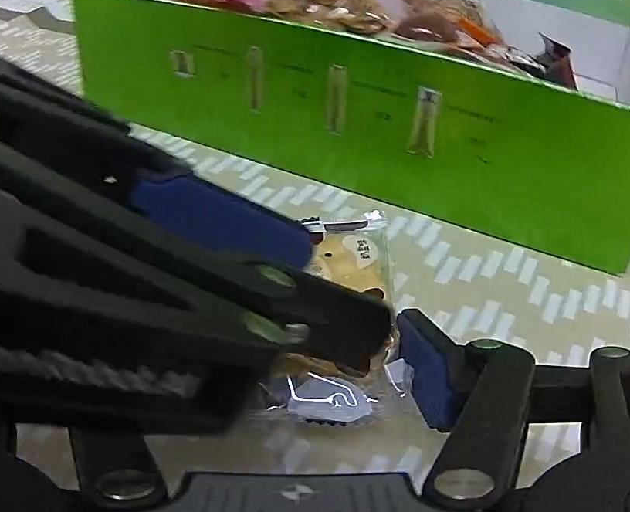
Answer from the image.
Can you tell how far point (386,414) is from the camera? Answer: 6.4in
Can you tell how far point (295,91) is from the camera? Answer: 8.8in
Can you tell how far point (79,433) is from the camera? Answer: 2.7in
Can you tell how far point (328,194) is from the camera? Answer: 9.5in
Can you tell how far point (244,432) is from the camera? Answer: 6.2in
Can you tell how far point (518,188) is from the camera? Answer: 8.2in
